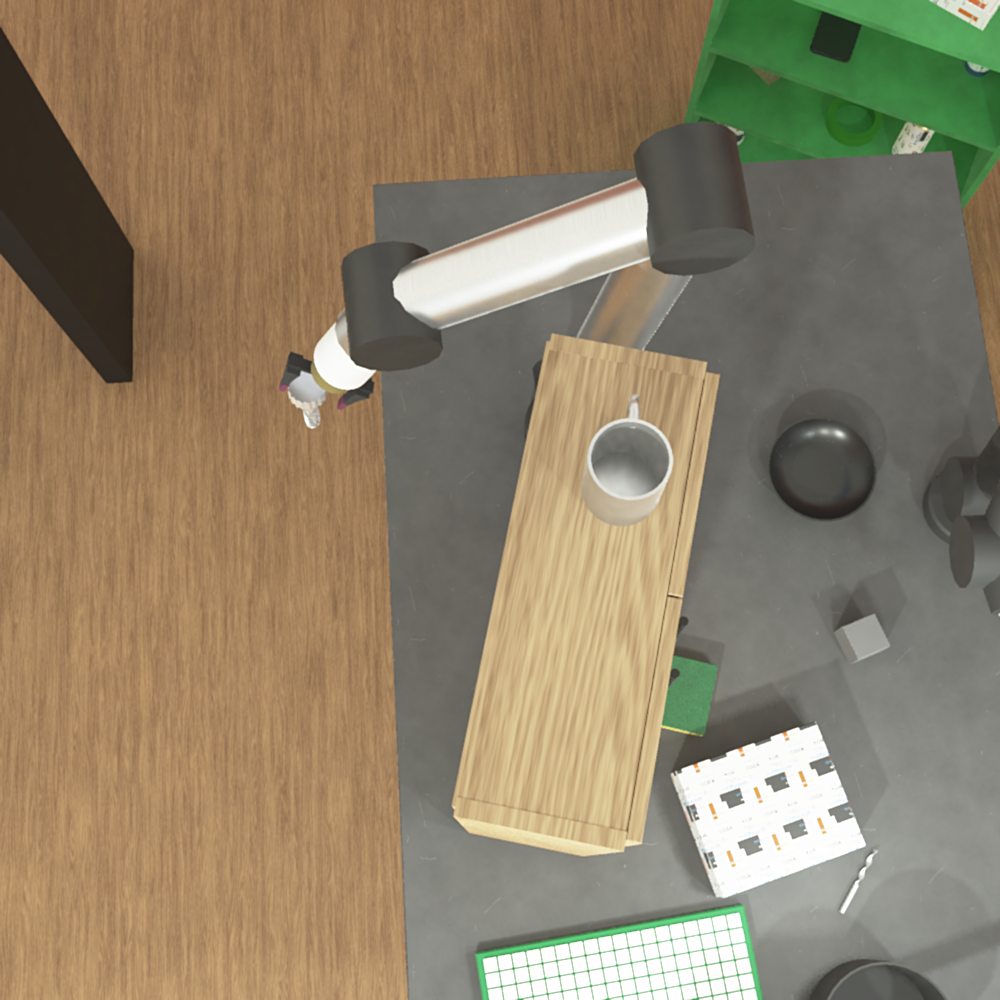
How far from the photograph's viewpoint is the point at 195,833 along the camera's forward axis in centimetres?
264.5

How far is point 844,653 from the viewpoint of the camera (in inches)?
73.30

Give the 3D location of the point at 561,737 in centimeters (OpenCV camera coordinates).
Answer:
(5.6, 21.6, 122.2)

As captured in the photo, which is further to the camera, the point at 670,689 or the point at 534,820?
the point at 670,689

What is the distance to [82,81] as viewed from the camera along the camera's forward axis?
3088mm

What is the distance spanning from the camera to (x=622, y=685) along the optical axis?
123.4 centimetres

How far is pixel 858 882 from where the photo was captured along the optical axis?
177.7 cm

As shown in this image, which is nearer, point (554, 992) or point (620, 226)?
point (620, 226)

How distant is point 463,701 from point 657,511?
659 millimetres

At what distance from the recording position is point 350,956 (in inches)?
101.75

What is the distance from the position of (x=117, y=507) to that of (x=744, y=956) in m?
1.660

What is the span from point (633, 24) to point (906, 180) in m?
1.276

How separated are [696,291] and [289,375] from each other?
0.694m

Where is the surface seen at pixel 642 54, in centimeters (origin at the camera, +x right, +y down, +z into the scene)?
(33.0, -103.2, 310.6)

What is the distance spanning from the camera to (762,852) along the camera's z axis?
5.678ft

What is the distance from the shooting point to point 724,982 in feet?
5.699
